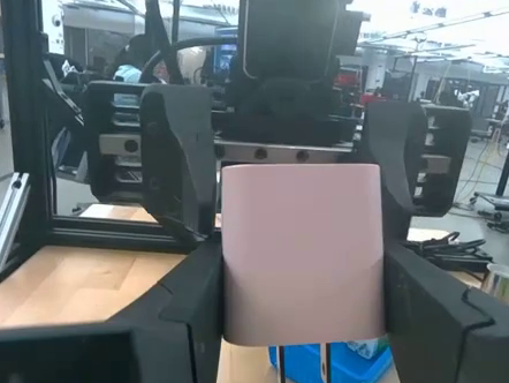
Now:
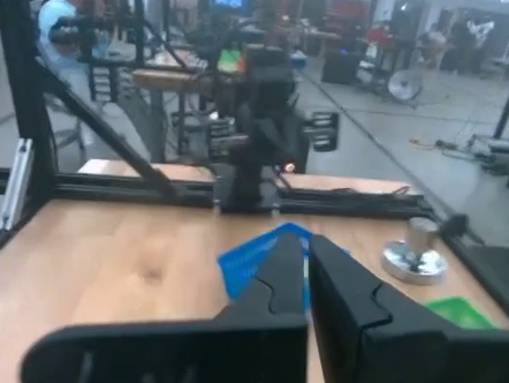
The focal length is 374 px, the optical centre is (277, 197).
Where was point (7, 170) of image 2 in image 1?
out of view
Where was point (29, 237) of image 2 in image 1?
[12, 290]
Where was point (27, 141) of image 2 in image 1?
[22, 176]
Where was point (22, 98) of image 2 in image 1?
[22, 125]
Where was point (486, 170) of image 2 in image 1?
[493, 227]
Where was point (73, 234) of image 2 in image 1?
[68, 287]
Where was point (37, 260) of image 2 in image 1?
[20, 319]
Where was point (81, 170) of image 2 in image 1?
[83, 214]
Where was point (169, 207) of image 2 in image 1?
[185, 255]
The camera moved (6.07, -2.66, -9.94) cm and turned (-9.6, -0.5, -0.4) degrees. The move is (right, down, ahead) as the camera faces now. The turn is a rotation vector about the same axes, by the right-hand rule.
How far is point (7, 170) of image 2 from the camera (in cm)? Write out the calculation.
Same point in image 1: out of view, so can't triangulate
Estimated depth: about 68.7 cm
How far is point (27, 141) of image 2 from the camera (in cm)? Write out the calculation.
Same point in image 1: (22, 176)
Lens distortion: small
With the camera's turn undone = (22, 176) rotated by (9.6, 0.5, 0.4) degrees = (21, 110)
Shift in y = 110 - 141 = -31 px
Pixels from centre = 110 - 197 = -87 px
Depth = (focal length * move down - pixels from centre * move ahead) / shift = (374 * (-2.66) - (-87) * (-9.94)) / (-31) = (-994.84 - 864.78) / (-31) = -1859.62 / (-31) = 60.0 cm
